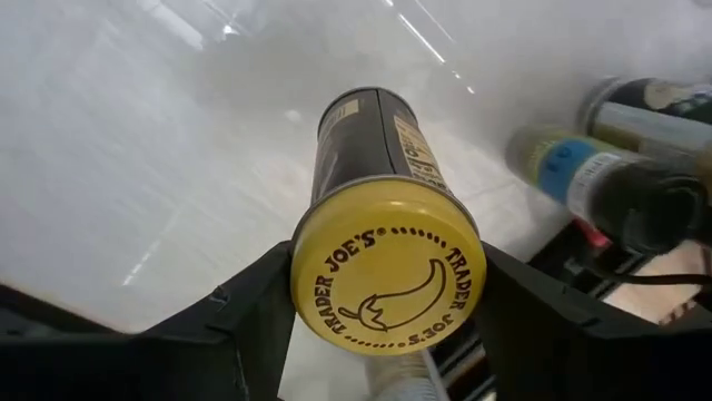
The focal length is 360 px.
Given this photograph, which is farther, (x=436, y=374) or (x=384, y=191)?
(x=436, y=374)

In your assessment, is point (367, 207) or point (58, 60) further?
point (58, 60)

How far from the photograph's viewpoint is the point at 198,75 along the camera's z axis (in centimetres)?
21.3

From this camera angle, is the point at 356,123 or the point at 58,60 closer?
the point at 356,123

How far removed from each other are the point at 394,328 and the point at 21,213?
10.50 inches

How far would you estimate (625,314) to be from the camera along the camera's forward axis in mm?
64

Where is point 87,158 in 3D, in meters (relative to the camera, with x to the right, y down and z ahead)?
(-0.167, -0.025, 0.224)

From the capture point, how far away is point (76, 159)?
22.4cm

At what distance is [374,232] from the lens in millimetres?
80

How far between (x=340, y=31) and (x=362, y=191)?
0.16 metres

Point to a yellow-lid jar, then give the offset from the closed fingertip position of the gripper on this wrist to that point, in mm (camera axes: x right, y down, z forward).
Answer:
[384, 279], offset (-4, 0, -25)

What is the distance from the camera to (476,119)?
25.1cm

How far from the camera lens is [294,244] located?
9.0 centimetres

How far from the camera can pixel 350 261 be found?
0.269 ft

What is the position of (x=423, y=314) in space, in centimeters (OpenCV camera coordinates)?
(1.7, 2.9, 9.0)

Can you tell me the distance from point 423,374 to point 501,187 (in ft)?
0.51

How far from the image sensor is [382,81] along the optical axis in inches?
9.08

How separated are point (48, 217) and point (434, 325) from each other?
265 mm
